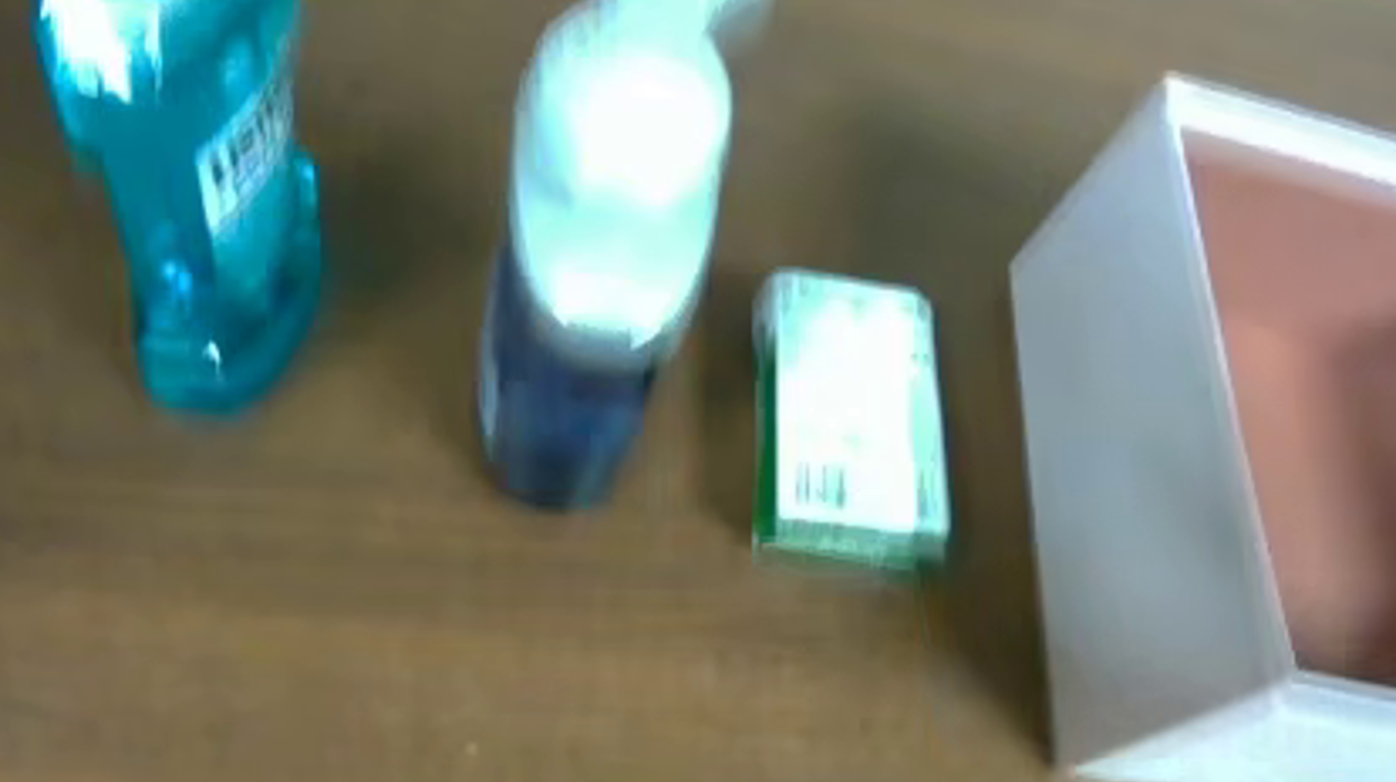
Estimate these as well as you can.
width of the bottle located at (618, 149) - 42 millimetres
